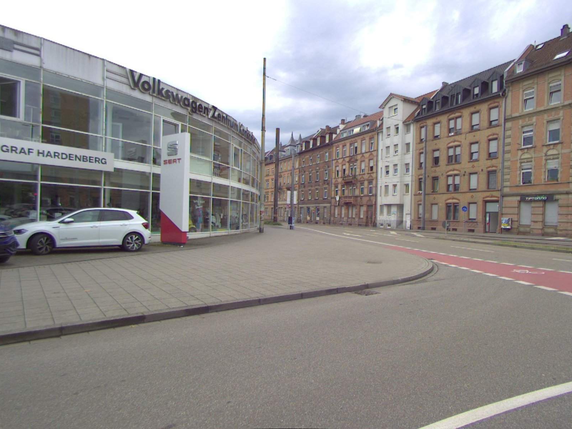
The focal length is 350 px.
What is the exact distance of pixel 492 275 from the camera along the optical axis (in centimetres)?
957

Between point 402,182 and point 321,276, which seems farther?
point 402,182

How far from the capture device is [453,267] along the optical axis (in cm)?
1102

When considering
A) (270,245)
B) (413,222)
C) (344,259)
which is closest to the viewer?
(344,259)

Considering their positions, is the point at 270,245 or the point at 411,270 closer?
the point at 411,270

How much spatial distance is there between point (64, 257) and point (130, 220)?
281cm

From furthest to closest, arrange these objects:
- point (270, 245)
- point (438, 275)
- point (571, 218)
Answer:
1. point (571, 218)
2. point (270, 245)
3. point (438, 275)

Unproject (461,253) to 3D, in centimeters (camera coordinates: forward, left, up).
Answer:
(1513, -764, -162)

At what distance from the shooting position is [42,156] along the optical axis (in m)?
12.9

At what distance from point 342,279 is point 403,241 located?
1399 centimetres

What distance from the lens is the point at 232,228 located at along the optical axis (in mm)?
23245

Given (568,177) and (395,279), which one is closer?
(395,279)

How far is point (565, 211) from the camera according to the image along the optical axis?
31.1 metres

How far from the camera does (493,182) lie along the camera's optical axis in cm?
3726

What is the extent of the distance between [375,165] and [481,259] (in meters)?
42.7

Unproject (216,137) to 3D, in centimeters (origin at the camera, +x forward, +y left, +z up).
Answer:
(2386, 469, 501)

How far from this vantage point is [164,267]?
8.77 metres

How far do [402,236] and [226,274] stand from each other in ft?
64.0

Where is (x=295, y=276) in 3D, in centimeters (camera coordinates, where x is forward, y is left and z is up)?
(823, -23, -141)

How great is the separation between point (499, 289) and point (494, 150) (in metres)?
35.5

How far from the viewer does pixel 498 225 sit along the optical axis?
3669 centimetres

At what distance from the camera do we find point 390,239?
864 inches

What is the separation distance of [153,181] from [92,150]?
436cm
